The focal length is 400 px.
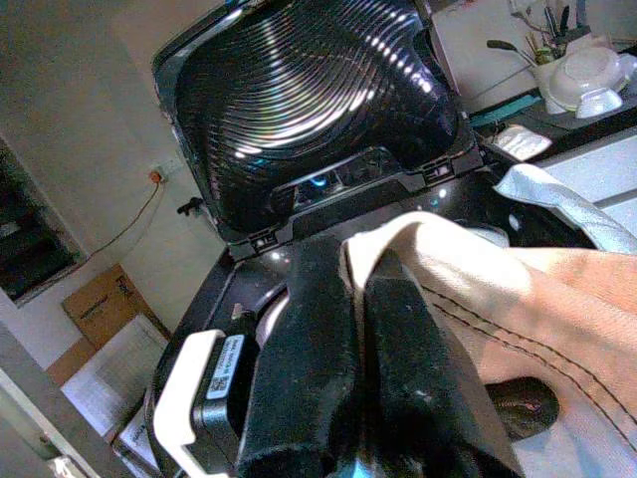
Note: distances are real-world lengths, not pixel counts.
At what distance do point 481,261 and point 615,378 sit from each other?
45 mm

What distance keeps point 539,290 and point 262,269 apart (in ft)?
2.26

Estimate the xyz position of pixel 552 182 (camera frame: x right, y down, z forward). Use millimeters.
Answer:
(277, -60, 466)

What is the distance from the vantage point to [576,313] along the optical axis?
9.3 cm

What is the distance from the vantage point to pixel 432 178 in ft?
2.06

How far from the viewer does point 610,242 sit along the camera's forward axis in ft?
1.12

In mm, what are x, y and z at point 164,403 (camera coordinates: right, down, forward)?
(-46, 51, 121)

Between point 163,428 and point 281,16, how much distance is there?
2.075ft

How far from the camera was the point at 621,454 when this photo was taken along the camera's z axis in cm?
9.7

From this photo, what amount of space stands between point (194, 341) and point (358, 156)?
1.841ft

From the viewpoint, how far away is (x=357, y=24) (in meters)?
0.59

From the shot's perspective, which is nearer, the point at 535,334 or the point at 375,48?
the point at 535,334

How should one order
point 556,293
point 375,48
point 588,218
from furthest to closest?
point 375,48, point 588,218, point 556,293

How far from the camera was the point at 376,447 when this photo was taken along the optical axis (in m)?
0.06

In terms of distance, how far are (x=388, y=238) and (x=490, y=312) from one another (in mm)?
35

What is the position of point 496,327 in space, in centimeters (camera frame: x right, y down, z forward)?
(4.4, 2.3, 9.8)

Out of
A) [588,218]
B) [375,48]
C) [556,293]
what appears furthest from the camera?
[375,48]

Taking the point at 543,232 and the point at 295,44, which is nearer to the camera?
the point at 543,232

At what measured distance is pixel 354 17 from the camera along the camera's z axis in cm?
59.0

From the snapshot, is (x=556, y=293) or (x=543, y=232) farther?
(x=543, y=232)

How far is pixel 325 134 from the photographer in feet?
2.14

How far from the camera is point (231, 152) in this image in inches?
27.07
